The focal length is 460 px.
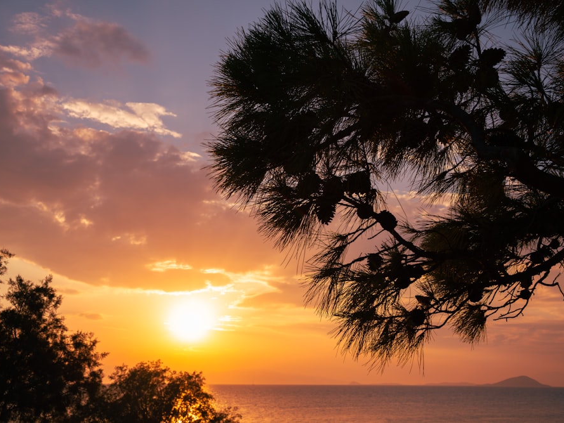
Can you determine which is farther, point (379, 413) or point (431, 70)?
point (379, 413)

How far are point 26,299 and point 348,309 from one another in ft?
43.7

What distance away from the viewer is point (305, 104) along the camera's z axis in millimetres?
2555

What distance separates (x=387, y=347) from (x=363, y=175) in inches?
44.0

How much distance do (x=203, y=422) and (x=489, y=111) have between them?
1738 cm

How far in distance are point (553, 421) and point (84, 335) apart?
7064 centimetres

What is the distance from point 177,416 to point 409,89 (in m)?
17.6

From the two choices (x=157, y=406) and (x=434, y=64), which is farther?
(x=157, y=406)

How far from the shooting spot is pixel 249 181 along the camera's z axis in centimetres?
271

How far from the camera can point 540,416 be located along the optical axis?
2782 inches

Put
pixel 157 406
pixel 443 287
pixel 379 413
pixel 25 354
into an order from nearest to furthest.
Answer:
pixel 443 287, pixel 25 354, pixel 157 406, pixel 379 413

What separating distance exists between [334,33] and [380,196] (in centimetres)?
96

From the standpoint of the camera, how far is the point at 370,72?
2.63 meters

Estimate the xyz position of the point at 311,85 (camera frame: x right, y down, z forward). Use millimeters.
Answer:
(159, -681, 2516)

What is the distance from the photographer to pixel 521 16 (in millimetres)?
3212

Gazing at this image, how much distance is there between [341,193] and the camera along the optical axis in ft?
7.86

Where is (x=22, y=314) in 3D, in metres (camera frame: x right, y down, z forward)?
(-7.18, 2.84, 12.96)

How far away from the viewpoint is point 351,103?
92.3 inches

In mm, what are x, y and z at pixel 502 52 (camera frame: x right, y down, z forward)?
(1213, -877, 2541)

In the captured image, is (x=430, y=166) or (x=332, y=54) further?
(x=430, y=166)

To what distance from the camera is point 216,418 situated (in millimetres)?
17864

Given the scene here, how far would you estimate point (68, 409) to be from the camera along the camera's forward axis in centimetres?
1364

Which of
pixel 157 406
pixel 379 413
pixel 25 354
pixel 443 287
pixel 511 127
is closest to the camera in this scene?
pixel 511 127
